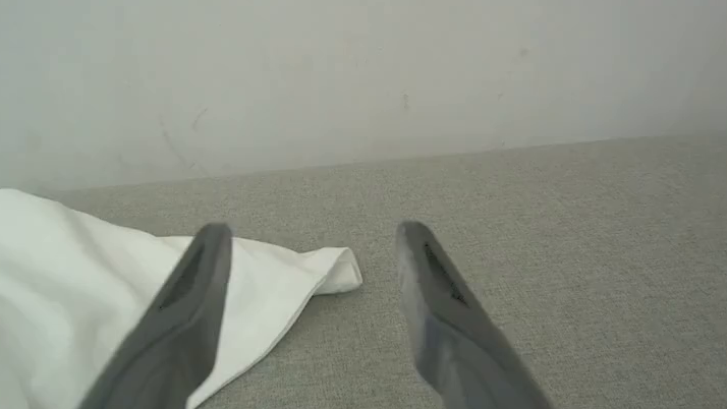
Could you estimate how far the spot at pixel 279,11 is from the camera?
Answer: 19.1 in
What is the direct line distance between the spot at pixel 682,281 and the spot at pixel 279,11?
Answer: 15.9 in
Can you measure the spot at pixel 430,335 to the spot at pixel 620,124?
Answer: 24.2 in
